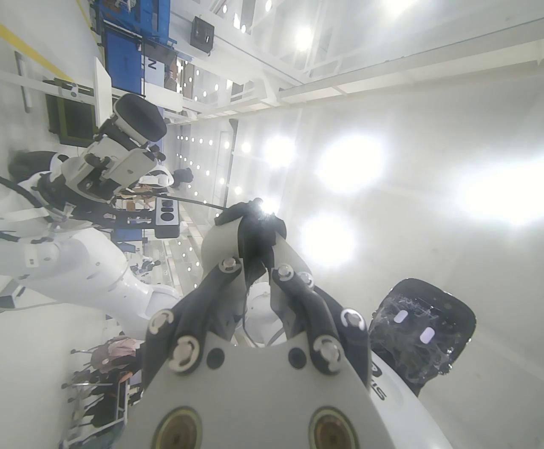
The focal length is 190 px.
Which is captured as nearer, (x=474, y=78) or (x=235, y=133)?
(x=474, y=78)

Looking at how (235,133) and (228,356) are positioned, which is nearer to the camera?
(228,356)

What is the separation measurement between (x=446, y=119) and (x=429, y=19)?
5.294 ft

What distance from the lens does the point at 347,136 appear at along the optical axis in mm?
3984

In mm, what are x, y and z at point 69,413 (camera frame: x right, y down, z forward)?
(-2613, 2582, 2573)

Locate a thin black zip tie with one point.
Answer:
(193, 201)

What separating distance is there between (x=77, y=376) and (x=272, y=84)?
293.00 inches

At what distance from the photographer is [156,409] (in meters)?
0.051

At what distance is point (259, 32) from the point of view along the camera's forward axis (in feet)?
16.713

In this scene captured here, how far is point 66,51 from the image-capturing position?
2.602m

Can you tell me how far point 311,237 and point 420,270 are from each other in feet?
6.515

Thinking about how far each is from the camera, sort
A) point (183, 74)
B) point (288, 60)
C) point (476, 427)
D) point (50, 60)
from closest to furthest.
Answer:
point (50, 60) → point (476, 427) → point (288, 60) → point (183, 74)

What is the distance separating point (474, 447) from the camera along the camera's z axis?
251.8cm

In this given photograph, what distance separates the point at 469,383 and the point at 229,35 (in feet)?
27.131

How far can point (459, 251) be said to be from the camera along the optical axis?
272.9cm

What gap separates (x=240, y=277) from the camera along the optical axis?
0.308 feet

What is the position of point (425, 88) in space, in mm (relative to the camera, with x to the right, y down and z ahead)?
(2724, -2242, 3155)

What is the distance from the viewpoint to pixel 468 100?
2765 millimetres
